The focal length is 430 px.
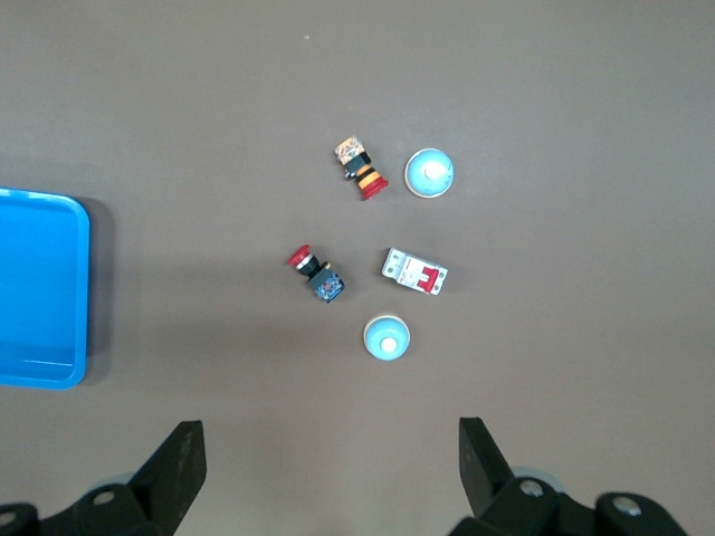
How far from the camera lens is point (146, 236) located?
0.583 metres

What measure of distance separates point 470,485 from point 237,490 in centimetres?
61.6

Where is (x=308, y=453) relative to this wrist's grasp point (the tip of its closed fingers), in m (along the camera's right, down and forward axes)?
(-0.065, 0.213, 0.474)

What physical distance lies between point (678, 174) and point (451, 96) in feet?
1.083

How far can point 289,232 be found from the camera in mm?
588

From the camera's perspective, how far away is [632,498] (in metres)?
0.096

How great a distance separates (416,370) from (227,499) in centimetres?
34.7

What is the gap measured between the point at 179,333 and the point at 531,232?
51.0cm

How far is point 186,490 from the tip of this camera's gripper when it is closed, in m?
0.054

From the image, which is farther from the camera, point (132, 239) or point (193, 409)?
point (193, 409)

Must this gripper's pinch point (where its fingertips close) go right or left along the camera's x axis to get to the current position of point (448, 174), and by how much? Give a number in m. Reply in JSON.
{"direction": "right", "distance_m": 0.122}

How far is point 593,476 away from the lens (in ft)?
2.137

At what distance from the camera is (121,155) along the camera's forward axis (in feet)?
1.858

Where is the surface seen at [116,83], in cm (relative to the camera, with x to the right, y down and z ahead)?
(-31.4, -24.1, 55.2)

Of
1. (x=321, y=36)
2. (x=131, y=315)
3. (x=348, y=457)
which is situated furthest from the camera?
(x=348, y=457)

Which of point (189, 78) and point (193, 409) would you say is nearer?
point (189, 78)

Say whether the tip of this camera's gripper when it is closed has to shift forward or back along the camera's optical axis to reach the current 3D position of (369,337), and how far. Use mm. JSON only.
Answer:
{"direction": "forward", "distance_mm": 422}

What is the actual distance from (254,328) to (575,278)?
1.501 feet

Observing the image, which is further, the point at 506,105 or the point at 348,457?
the point at 348,457

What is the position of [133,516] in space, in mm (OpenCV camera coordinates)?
(-51, 55, 96)

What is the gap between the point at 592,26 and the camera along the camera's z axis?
1.816 ft

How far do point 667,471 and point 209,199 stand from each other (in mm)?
784

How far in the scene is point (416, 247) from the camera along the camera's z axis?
594 mm

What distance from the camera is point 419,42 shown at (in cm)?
55.3

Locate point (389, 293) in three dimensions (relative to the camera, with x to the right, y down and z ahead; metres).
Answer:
(0.041, 0.032, 0.604)

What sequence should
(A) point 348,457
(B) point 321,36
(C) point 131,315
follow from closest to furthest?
(B) point 321,36 → (C) point 131,315 → (A) point 348,457

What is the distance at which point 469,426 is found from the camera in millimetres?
139
